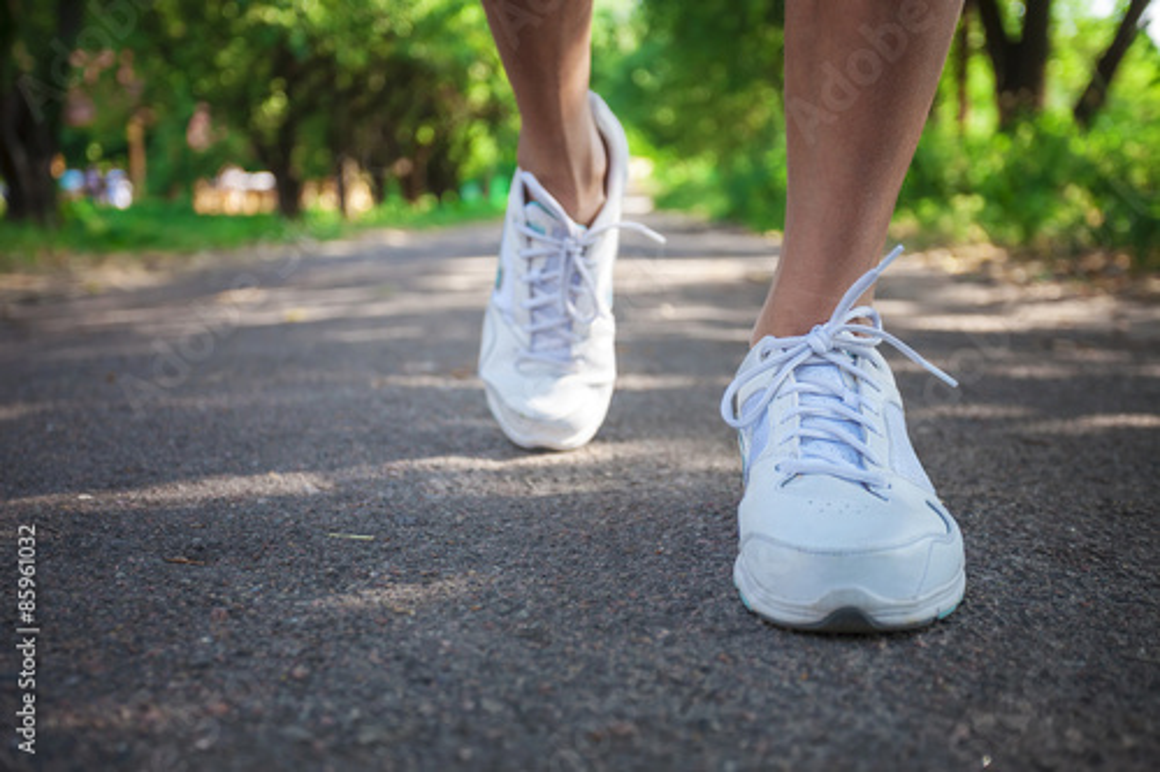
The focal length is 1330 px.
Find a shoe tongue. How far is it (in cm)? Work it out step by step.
Pixel: (551, 281)
Opposite edges: (544, 205), (553, 355)
Size in the image = sqrt((553 - 544)^2 + (355 - 205)^2) = 150 px
Physical size ≈ 9.3 cm
Distance from the camera = focal length * physical size / size in the image = 1330 * 9.3 / 150 = 82.5 cm
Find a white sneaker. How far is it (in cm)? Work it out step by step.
Pixel: (838, 485)
Opposite edges: (810, 332), (866, 629)
Size in the image = sqrt((866 - 810)^2 + (629 - 332)^2) = 302 px
Physical size ≈ 13.9 cm
Distance from the camera = focal length * physical size / size in the image = 1330 * 13.9 / 302 = 61.2 cm
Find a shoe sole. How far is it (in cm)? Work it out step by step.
Pixel: (850, 608)
Opposite edges: (741, 601), (954, 608)
Size in the image = sqrt((954 - 741)^2 + (608 - 601)^2) = 213 px
Physical size ≈ 9.3 cm
Distance from the camera = focal length * physical size / size in the image = 1330 * 9.3 / 213 = 58.1 cm
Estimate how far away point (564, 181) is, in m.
0.813
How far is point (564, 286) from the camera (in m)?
0.824
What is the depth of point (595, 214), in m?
0.838
